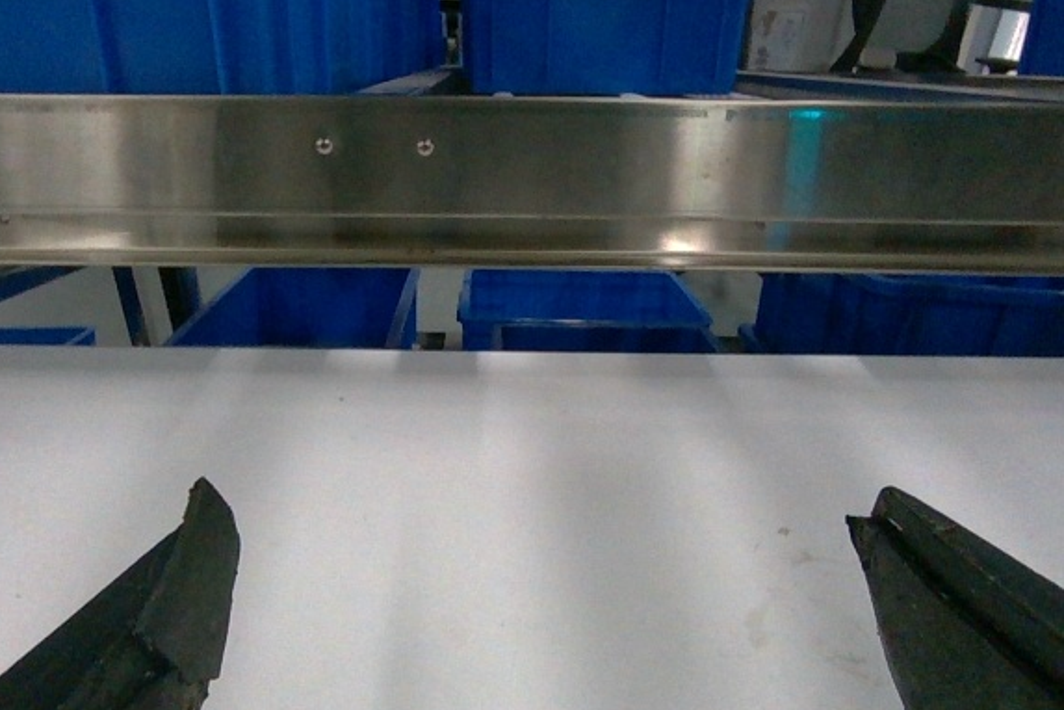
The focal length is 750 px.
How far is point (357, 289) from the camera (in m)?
1.413
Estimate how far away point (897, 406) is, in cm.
49.1
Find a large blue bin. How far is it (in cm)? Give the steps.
Position in the image: (570, 43)
Edge pixels: (465, 12), (745, 12)
Span in the image = 745 - 465 = 280 px
Real span ~ 31.3 cm
Distance = focal length * real span / span in the image = 750 * 31.3 / 280 = 83.8 cm
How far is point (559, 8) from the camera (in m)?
0.845
